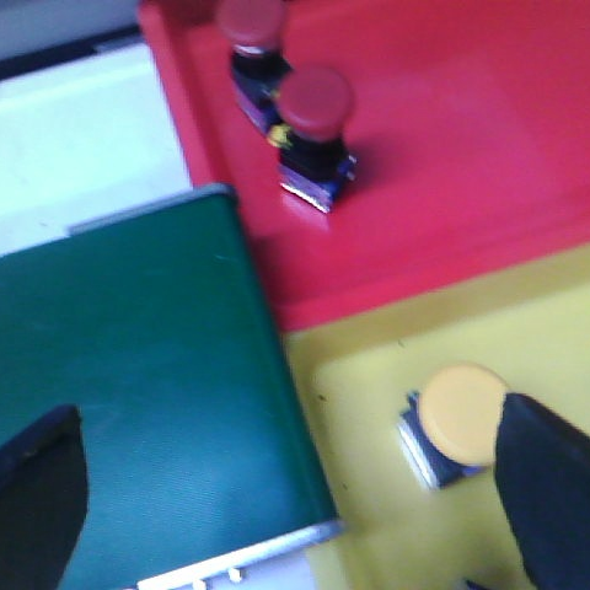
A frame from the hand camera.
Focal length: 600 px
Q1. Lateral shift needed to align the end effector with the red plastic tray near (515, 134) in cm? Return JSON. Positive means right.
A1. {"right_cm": 14.0}

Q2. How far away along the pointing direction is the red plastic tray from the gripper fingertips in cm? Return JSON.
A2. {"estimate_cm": 28.2}

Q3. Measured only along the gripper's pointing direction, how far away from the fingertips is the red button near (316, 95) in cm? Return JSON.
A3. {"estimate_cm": 21.3}

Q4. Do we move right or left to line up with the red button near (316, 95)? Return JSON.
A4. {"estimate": "right"}

